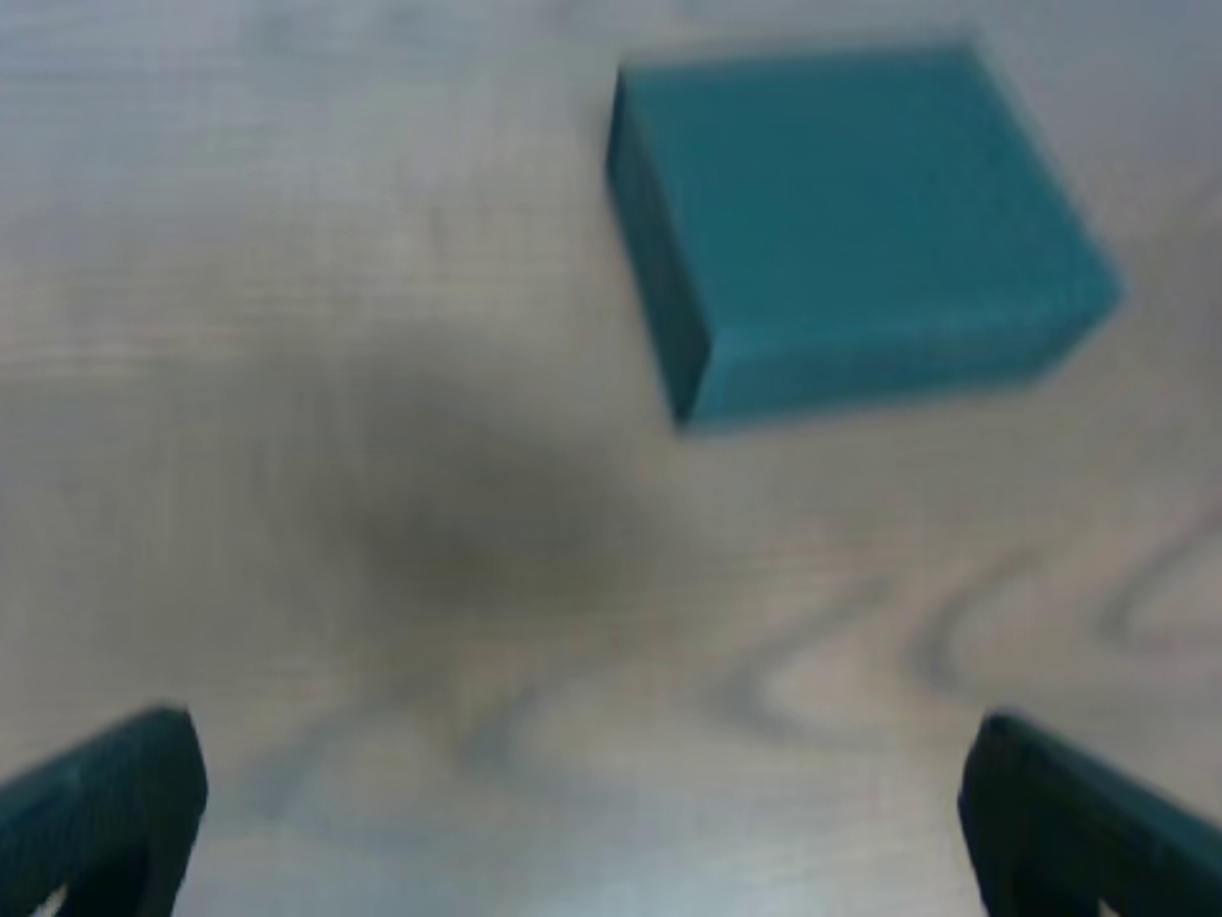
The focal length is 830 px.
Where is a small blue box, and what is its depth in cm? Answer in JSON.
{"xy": [866, 263], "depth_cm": 37.4}
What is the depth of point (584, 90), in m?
0.529
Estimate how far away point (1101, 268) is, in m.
0.382
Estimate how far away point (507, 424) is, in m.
0.419
